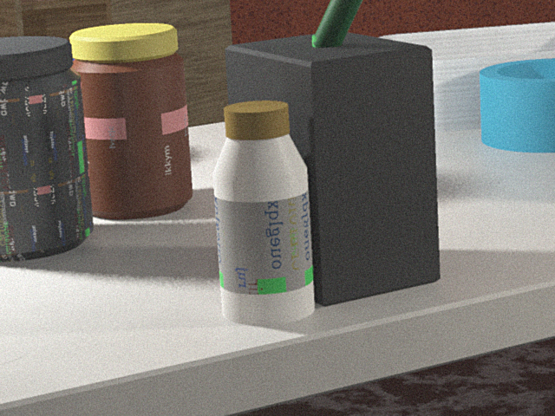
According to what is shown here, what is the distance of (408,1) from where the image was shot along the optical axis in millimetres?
4205

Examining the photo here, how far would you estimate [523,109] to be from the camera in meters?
1.102

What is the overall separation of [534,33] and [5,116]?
581 millimetres

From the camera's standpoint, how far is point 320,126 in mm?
774

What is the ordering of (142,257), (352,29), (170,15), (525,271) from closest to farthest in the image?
(525,271)
(142,257)
(170,15)
(352,29)

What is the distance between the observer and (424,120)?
80.2 centimetres

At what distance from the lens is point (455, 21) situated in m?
4.254

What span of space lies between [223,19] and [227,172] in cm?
234.7

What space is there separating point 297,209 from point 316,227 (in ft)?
0.074

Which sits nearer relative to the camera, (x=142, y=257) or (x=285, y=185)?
(x=285, y=185)

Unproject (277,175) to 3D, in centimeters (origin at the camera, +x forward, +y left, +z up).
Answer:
(75.8, 0.0, 1.5)

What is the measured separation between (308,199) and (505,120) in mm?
367

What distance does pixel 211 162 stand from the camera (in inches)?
44.72

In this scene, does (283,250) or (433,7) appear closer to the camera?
(283,250)

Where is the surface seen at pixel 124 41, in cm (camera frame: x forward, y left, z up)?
(96.1, 8.9, 9.7)

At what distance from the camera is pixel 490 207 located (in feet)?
3.173

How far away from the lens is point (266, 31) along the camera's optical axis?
4.114 metres
